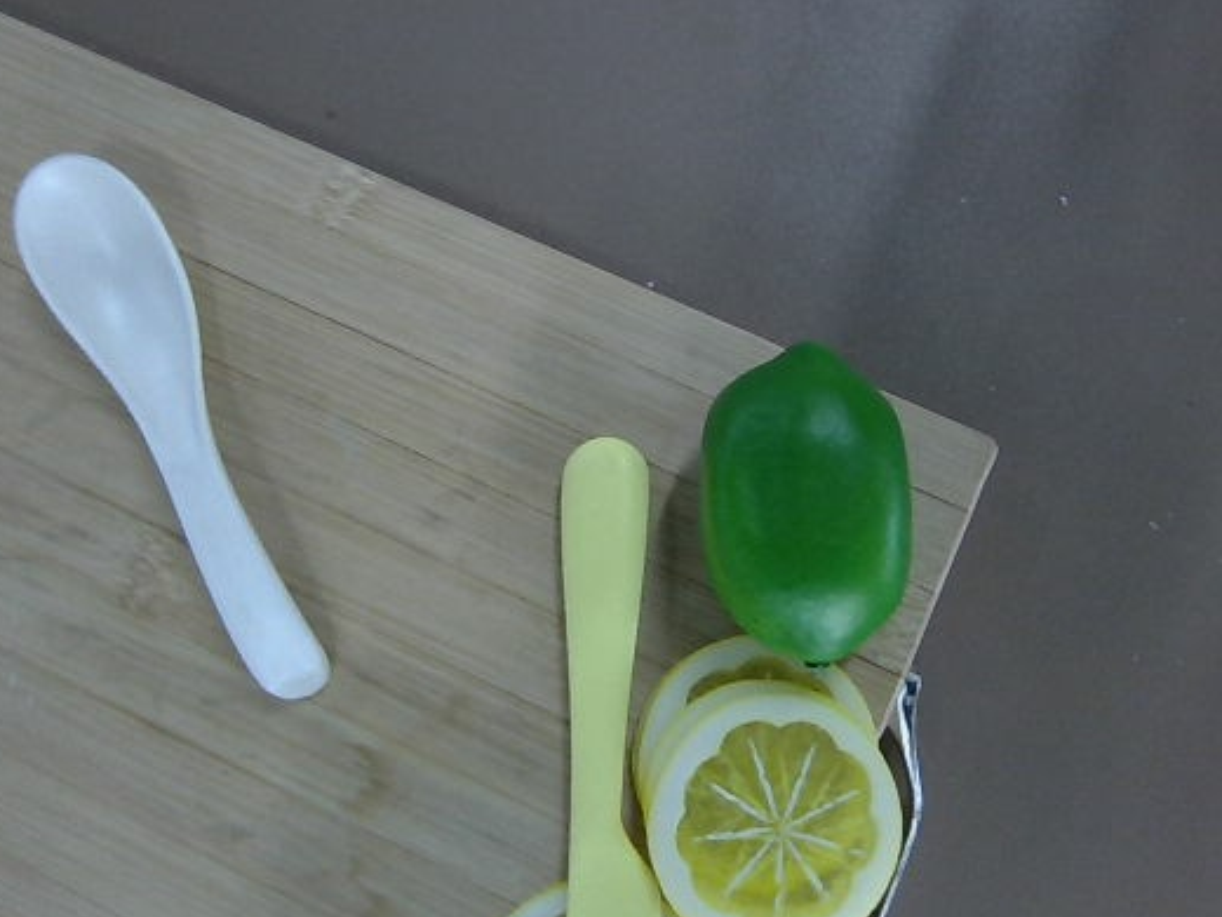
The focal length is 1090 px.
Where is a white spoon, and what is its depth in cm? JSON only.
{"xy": [153, 436], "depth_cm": 27.0}
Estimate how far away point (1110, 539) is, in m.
0.29
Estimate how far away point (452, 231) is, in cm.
29.1
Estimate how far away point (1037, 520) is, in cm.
29.0
